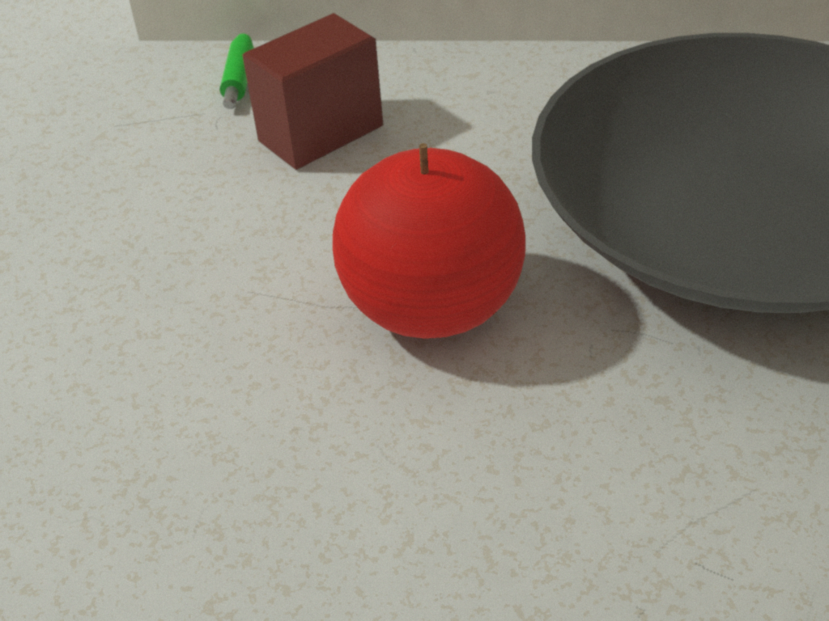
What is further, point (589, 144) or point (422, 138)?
point (422, 138)

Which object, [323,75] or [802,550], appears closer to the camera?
[802,550]

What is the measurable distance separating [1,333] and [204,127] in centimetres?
13.2

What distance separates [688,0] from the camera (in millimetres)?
498

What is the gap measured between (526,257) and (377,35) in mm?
165

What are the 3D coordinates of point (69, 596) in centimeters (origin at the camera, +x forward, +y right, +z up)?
(32.1, -9.7, -8.0)

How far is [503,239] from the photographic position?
1.166 ft

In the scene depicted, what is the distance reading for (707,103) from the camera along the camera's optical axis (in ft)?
1.490

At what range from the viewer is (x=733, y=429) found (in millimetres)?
351

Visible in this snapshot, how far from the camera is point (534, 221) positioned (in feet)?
1.403

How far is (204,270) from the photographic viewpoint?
41.8 cm

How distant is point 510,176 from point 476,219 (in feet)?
0.338

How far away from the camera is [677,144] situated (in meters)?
0.448

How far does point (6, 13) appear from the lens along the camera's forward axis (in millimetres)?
564

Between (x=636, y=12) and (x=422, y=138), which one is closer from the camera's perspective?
(x=422, y=138)

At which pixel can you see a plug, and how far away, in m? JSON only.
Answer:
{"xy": [235, 71], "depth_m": 0.494}

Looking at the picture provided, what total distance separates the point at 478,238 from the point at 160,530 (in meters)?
0.128

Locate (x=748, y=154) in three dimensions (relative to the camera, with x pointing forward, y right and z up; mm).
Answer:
(443, 129, 60)
